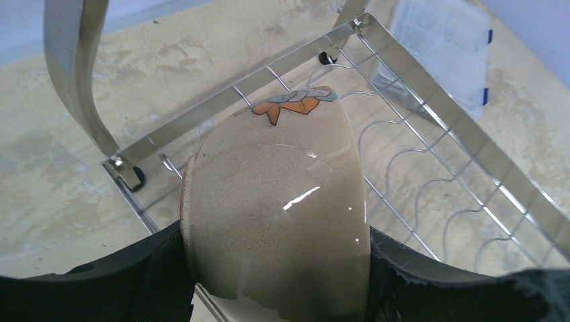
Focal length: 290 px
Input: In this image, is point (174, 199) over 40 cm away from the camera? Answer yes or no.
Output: no
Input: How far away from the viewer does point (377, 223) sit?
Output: The depth is 29.8 cm.
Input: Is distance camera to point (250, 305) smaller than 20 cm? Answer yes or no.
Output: yes
